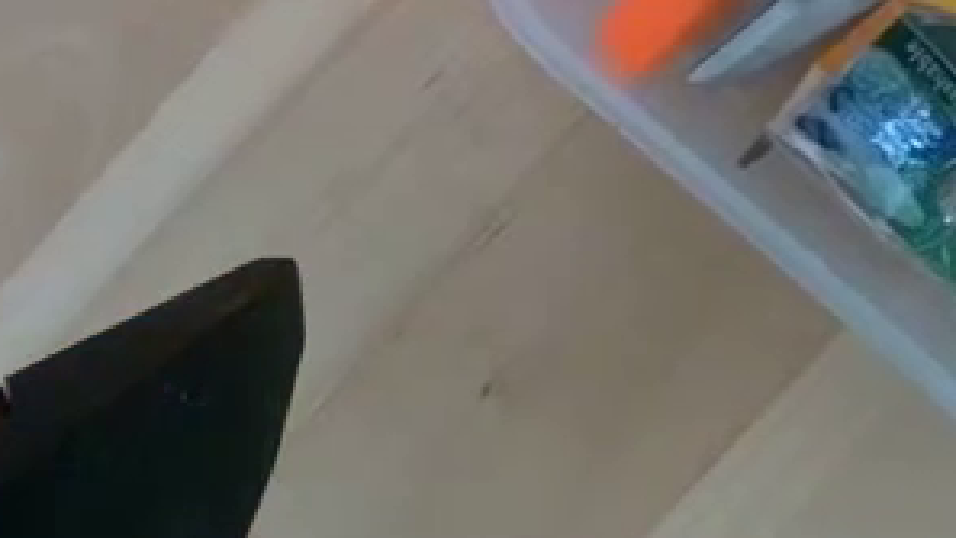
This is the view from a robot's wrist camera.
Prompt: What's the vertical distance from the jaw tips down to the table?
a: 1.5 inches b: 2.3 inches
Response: a

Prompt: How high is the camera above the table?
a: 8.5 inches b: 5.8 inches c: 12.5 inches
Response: b

